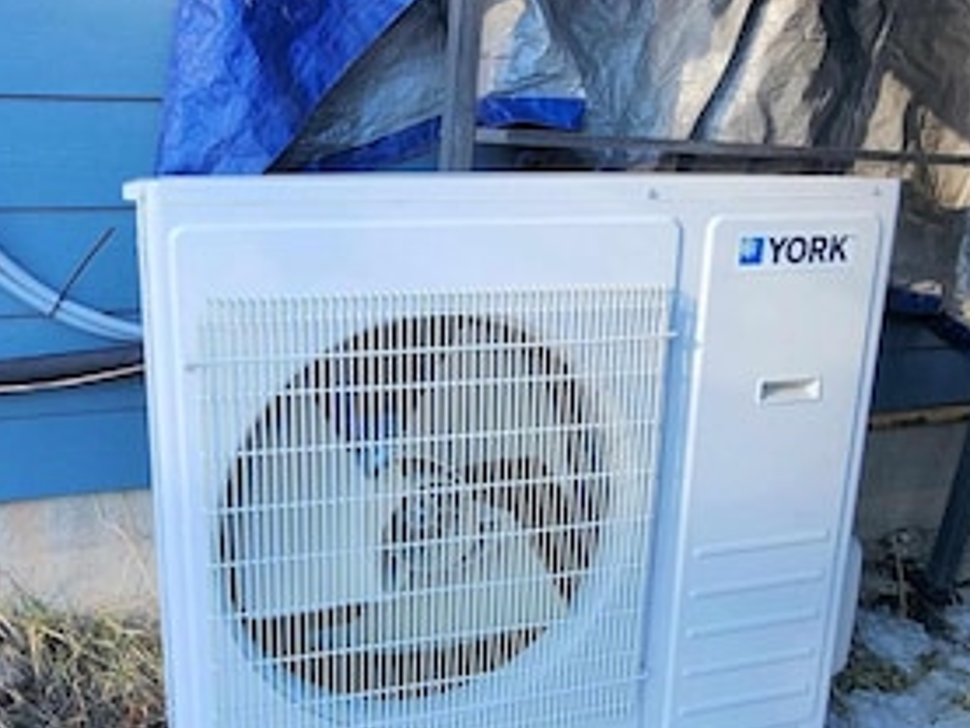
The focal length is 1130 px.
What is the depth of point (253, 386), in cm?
117.3
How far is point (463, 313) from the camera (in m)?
1.23
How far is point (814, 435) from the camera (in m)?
1.41
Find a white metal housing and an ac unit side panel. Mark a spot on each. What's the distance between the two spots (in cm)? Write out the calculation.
White metal housing: pixel (495, 481), depth: about 129.0 cm
Ac unit side panel: pixel (768, 474), depth: about 140.5 cm
Gap across the image: about 35.1 cm
Depth gap = 140.5 - 129.0 = 11.5 cm
Total distance = sqrt(gap across the image^2 + depth gap^2) = sqrt(35.1^2 + 11.5^2) = 36.9 cm
